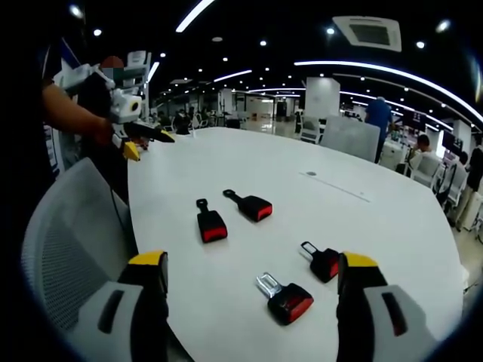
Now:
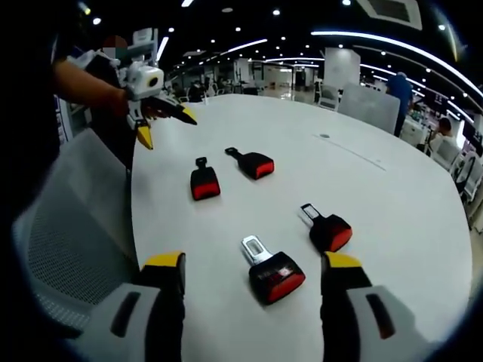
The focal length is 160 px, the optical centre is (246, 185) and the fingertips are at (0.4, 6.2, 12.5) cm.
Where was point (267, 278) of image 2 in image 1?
[285, 304]
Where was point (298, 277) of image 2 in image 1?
[308, 301]
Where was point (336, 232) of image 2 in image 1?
[333, 262]
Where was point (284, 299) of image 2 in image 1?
[298, 320]
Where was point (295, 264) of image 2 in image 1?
[305, 291]
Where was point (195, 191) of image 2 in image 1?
[204, 235]
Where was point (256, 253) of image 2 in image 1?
[271, 286]
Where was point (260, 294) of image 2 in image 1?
[279, 318]
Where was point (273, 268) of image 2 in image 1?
[288, 296]
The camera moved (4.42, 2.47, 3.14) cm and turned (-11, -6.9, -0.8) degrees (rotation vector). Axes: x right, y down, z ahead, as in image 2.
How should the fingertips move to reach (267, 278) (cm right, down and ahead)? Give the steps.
Same point in image 1: (285, 304)
Lens distortion: too large to triangulate
Depth ≈ 13.8 cm
Right of the camera ≈ 2.0 cm
Down from the camera ≈ 9.2 cm
From the fingertips = (right, down, depth) - fingertips = (2.0, 9.2, 13.8) - (0.4, 6.2, 12.5) = (1.6, 3.0, 1.3) cm
If I closed now, would that point be between the fingertips? no
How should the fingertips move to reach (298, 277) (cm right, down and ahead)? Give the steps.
Same point in image 1: (308, 301)
Lens distortion: too large to triangulate
Depth ≈ 13.7 cm
Right of the camera ≈ 5.2 cm
Down from the camera ≈ 9.4 cm
From the fingertips = (right, down, depth) - fingertips = (5.2, 9.4, 13.7) - (0.4, 6.2, 12.5) = (4.8, 3.2, 1.2) cm
If I closed now, would that point be between the fingertips? no
